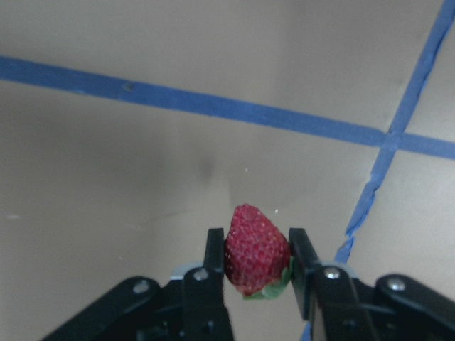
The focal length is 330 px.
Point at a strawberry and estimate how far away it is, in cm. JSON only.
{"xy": [256, 251], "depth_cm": 13.9}
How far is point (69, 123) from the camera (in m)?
0.152
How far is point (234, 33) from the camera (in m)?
0.146
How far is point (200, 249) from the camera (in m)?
0.193
